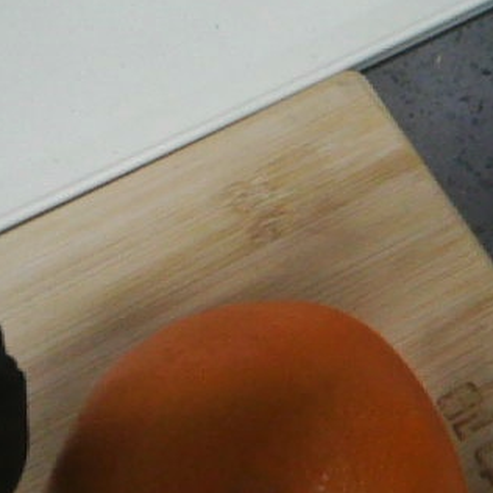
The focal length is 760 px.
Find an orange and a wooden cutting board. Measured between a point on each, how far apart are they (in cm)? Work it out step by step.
Orange: at (256, 475), depth ≈ 11.0 cm
Wooden cutting board: at (305, 202), depth ≈ 19.2 cm
Offset across the image ≈ 4.2 cm
Depth offset = 19.2 − 11.0 = 8.2 cm
Total distance = √(offset across the image² + depth offset²) = √(4.2² + 8.2²) = 9.2 cm
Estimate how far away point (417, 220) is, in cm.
18.7
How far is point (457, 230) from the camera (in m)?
0.19
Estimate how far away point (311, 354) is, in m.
0.12
